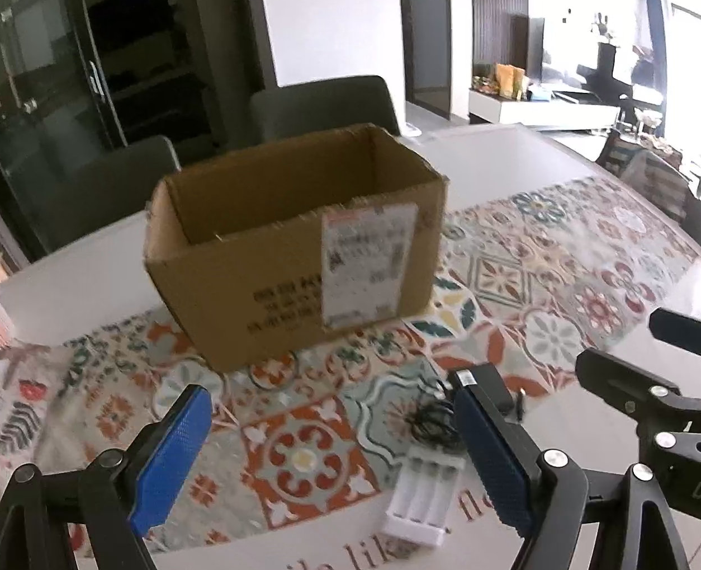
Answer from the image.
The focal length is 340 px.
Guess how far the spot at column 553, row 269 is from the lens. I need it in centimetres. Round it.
39 centimetres
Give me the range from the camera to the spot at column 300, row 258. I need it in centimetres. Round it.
25 centimetres
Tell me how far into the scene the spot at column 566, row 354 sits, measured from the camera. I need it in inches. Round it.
12 inches
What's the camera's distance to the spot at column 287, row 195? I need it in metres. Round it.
0.37 metres
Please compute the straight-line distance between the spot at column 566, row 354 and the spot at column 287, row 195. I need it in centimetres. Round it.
35 centimetres
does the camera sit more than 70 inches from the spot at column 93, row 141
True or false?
false
